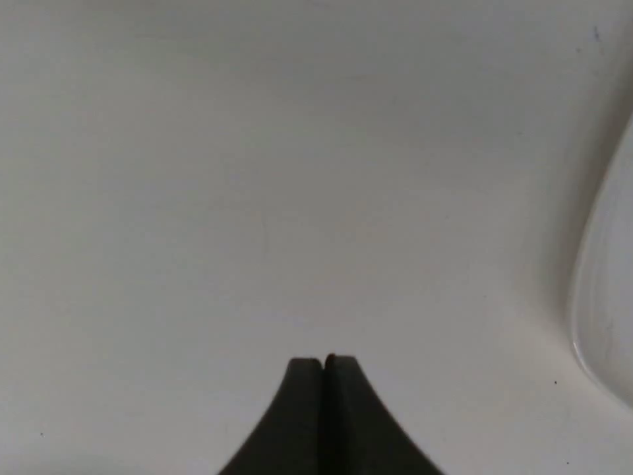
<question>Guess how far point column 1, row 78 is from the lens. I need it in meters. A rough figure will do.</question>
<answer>0.23 m</answer>
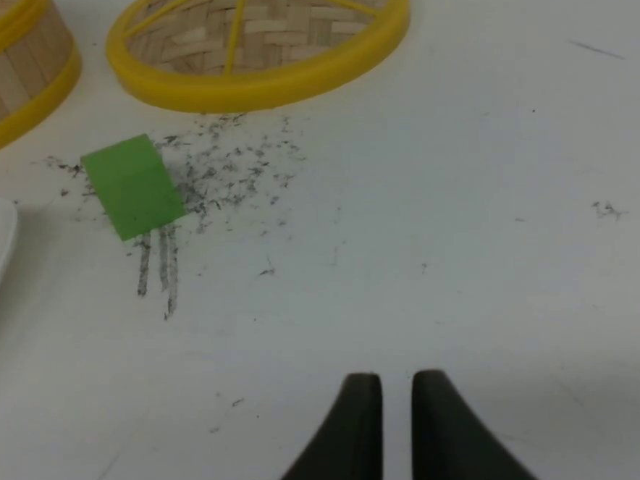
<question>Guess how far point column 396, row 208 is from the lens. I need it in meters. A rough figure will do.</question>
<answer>0.33 m</answer>
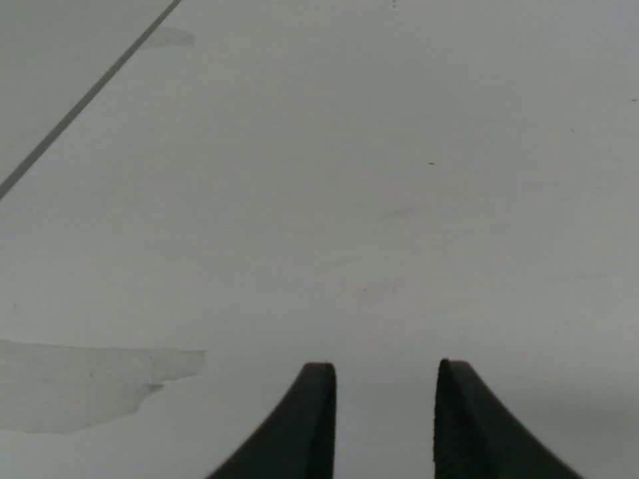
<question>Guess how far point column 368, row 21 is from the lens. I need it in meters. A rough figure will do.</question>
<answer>0.53 m</answer>
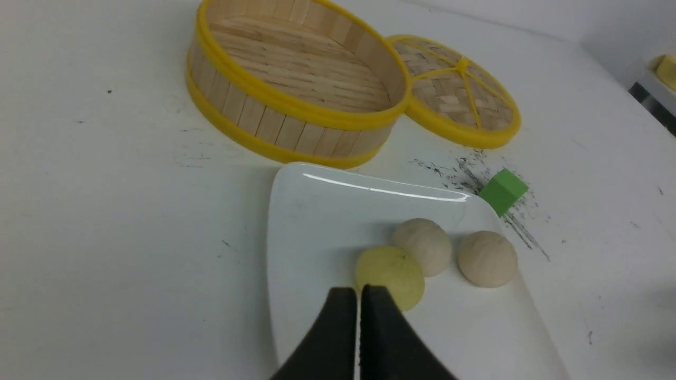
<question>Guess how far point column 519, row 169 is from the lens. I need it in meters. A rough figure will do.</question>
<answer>0.61 m</answer>
